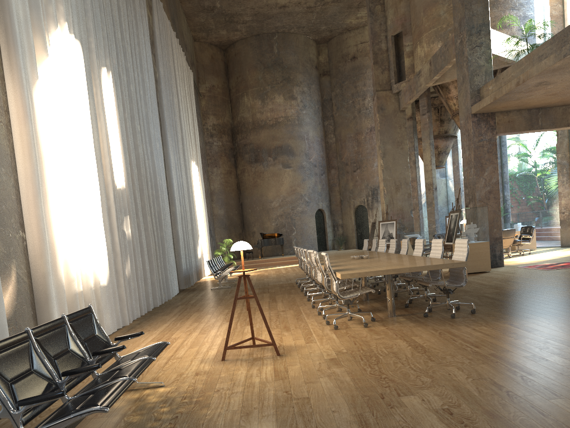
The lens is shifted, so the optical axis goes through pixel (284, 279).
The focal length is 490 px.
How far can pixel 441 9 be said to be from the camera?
1527 cm

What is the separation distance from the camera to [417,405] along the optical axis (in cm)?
348

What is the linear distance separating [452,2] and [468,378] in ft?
39.2

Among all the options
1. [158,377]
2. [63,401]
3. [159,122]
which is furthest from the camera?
[159,122]

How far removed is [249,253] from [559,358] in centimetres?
2044

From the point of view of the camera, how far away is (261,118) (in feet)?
82.5

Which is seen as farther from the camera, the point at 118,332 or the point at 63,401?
the point at 118,332

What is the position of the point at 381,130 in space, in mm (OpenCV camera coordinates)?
(3731, -5771, 18898)

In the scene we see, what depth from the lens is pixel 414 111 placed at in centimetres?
1996

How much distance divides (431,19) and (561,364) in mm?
14794

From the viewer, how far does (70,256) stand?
601 centimetres

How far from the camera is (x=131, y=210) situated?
8988mm

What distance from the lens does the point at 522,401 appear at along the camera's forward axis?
3372 millimetres

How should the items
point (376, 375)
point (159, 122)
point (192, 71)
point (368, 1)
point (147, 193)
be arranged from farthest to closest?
point (192, 71) → point (368, 1) → point (159, 122) → point (147, 193) → point (376, 375)

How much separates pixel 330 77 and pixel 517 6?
13.4 m

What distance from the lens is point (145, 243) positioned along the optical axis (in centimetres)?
992

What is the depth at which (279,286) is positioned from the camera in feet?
43.0

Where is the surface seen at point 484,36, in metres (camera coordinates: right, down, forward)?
(4.88, -5.95, 11.95)

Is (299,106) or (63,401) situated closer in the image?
(63,401)

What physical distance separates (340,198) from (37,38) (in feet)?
73.9

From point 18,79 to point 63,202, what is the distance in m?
1.41

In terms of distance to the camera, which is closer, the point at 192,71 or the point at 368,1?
the point at 368,1

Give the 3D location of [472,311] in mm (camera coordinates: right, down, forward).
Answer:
(2548, 421, 6653)
